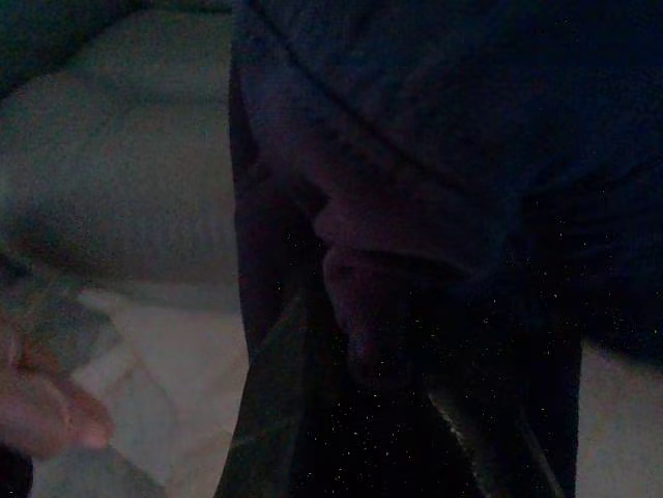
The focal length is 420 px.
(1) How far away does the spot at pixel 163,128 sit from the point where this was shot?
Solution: Maybe 19.0 inches.
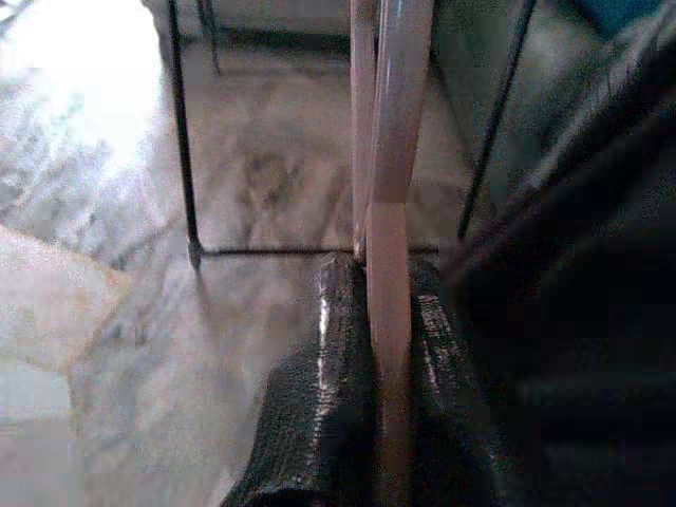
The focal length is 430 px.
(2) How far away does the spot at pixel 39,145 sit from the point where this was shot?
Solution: Maybe 36.6 inches.
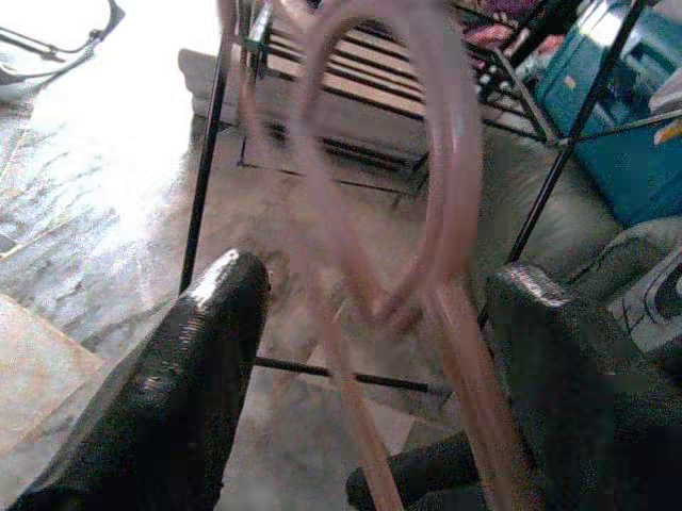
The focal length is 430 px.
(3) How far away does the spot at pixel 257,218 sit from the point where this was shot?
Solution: Maybe 41.8 inches.
